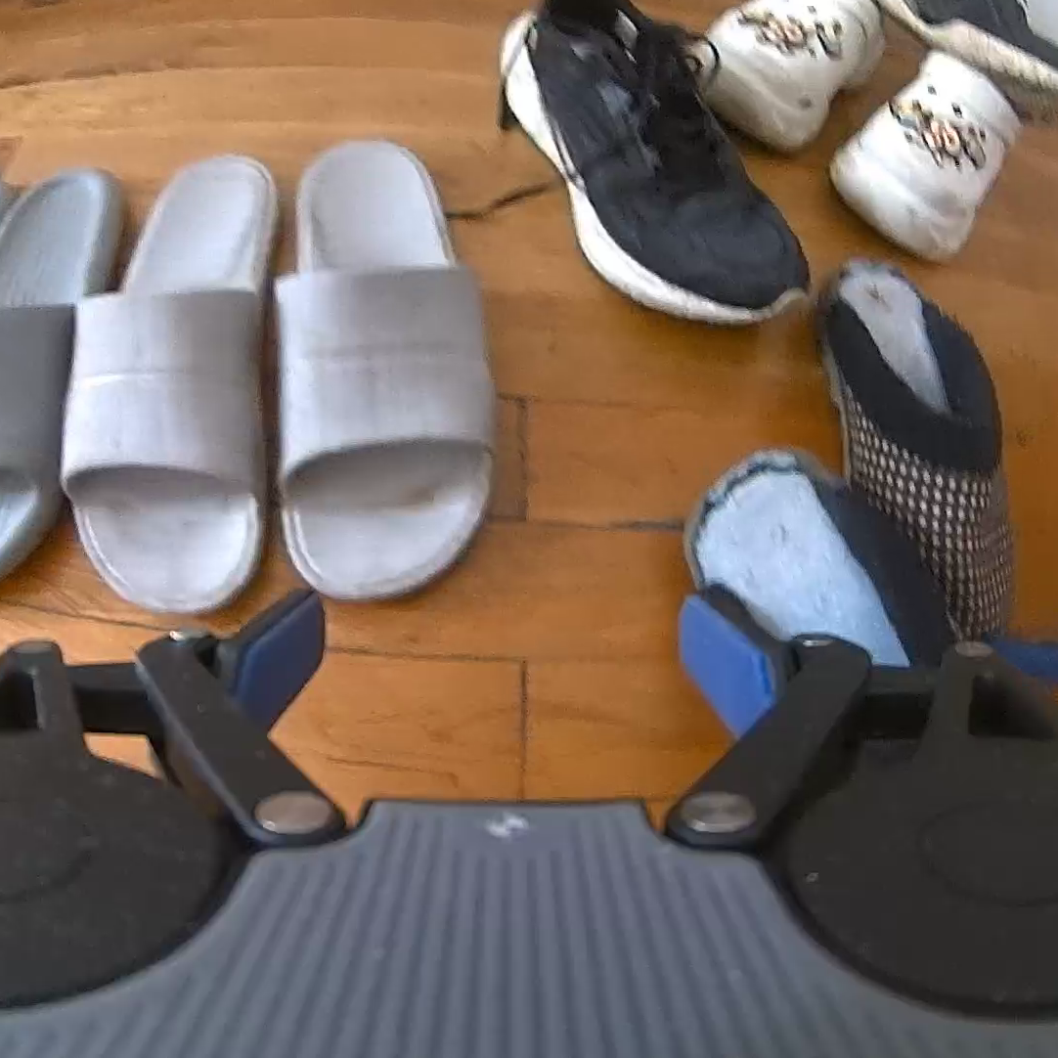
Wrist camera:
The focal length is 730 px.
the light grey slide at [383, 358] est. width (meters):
0.09
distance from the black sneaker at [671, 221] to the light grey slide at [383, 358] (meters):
0.16
